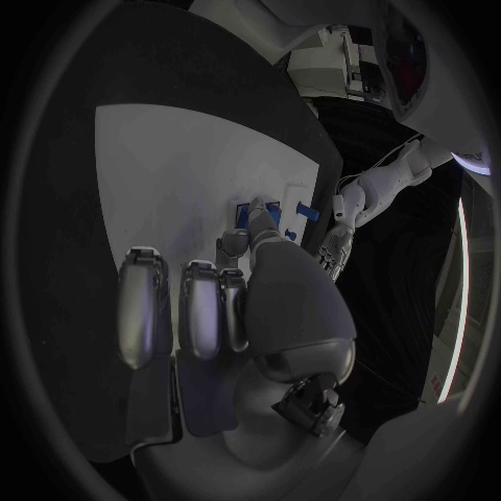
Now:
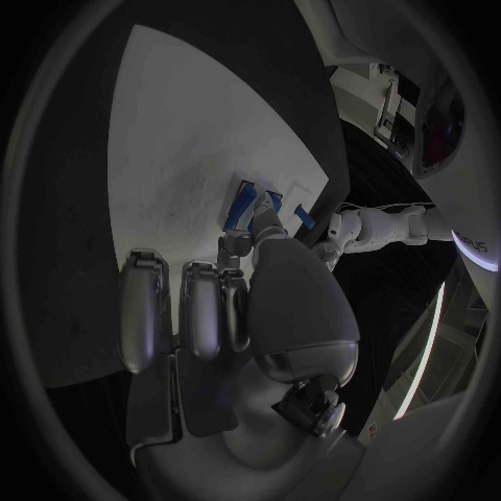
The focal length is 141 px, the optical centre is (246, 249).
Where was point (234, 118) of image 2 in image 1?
[208, 163]
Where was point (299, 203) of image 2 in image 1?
[297, 201]
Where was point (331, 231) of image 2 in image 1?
[337, 214]
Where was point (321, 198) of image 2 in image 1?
[319, 185]
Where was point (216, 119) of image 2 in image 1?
[192, 173]
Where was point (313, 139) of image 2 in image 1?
[290, 136]
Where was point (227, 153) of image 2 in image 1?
[212, 198]
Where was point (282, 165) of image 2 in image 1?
[269, 178]
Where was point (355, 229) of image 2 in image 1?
[359, 200]
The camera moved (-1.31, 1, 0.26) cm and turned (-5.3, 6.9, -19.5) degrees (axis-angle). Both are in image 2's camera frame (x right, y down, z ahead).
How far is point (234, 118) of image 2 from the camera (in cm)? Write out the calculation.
Match in image 1: (208, 163)
Lens distortion: too large to triangulate
Estimated depth ≈ 10.9 cm
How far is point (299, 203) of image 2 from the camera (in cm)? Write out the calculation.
Match in image 1: (297, 201)
Lens distortion: too large to triangulate
Estimated depth ≈ 28.6 cm
